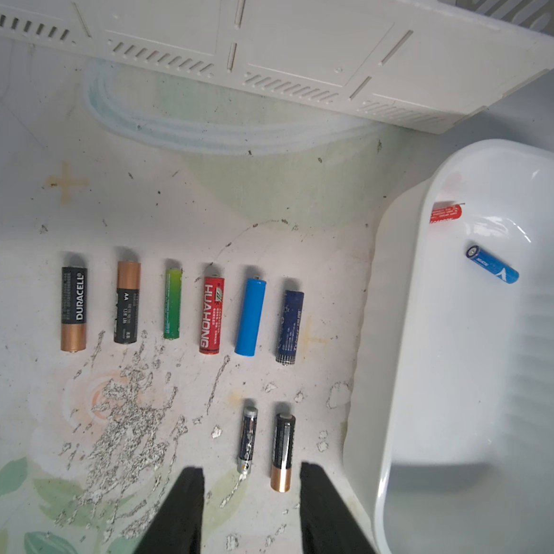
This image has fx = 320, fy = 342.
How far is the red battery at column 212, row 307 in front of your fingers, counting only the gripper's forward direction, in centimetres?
about 11.5cm
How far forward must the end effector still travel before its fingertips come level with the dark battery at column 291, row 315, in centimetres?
about 12.2cm
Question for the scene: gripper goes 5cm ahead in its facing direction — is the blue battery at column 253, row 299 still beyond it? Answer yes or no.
yes
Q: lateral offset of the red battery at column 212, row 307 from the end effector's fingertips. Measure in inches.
1.0in to the left
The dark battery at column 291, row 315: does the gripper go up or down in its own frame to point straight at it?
down
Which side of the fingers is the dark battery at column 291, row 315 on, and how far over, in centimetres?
2.6cm to the right
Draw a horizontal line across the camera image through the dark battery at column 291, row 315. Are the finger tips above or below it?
below
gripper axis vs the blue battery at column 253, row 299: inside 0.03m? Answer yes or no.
yes
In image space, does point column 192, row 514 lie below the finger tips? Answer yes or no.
yes
